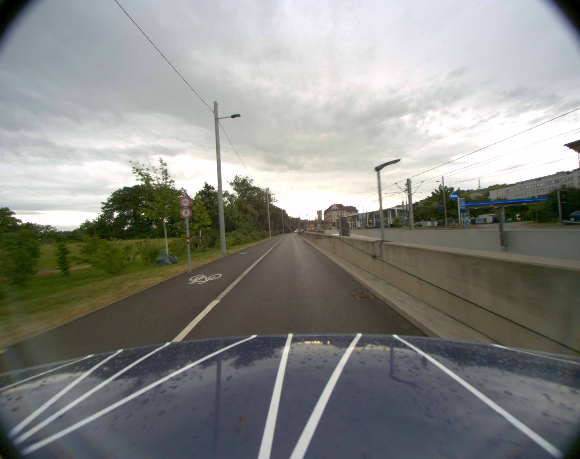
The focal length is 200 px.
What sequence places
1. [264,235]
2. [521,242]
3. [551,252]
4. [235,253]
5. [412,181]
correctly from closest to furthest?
[551,252] → [521,242] → [235,253] → [412,181] → [264,235]

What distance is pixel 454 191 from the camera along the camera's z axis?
48.6m

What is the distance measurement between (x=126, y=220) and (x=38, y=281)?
273ft

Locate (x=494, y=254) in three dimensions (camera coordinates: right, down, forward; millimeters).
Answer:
(11750, 1332, 11750)

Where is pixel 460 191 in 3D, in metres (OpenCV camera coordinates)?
(40.25, -9.57, 48.34)

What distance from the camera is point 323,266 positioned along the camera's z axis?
9207 mm

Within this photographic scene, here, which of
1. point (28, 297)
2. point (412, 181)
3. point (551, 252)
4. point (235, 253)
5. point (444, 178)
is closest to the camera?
point (28, 297)

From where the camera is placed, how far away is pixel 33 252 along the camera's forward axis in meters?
9.17

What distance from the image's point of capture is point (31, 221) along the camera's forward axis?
192 feet

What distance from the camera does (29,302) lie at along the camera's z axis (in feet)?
18.1

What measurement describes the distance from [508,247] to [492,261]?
1.27 metres

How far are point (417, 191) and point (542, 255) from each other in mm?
19267

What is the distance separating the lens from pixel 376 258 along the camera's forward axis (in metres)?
5.47

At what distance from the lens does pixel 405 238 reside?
828 inches

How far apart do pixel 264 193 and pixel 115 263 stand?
193 ft

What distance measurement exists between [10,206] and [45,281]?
80138mm

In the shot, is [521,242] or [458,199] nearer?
[521,242]

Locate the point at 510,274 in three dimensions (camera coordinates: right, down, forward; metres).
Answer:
(11.79, 2.28, 10.95)

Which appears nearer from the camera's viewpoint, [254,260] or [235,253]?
[254,260]

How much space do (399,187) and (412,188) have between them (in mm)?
1708

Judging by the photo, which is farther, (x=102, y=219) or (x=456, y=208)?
(x=102, y=219)

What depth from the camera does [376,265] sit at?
546 cm

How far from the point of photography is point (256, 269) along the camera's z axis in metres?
8.99
